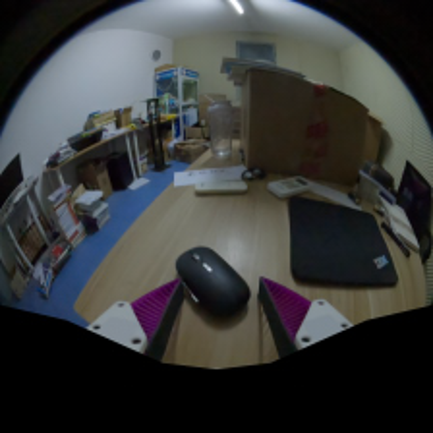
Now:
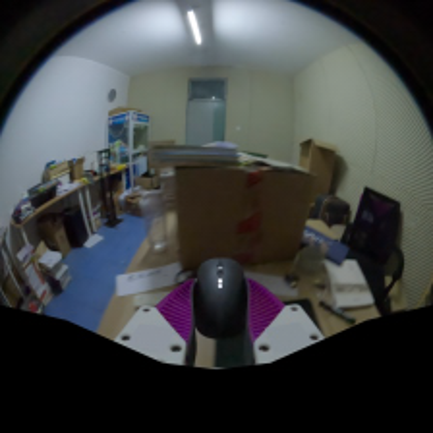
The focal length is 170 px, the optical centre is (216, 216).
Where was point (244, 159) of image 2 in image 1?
[308, 79]
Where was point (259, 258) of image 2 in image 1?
[325, 172]
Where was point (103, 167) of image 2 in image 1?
[152, 115]
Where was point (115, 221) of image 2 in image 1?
[163, 166]
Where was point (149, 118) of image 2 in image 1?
[198, 75]
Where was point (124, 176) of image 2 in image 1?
[174, 126]
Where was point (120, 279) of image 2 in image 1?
[178, 176]
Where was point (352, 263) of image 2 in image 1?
[401, 209]
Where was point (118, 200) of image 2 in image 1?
[167, 147]
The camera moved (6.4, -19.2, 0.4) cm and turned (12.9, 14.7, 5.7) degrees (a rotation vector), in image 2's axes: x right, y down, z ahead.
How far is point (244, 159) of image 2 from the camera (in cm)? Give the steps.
Same point in image 1: (308, 79)
Lens distortion: too large to triangulate
Estimated depth ≈ 46.0 cm
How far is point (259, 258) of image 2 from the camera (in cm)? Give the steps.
Same point in image 1: (325, 172)
Lens distortion: too large to triangulate
Estimated depth ≈ 53.2 cm
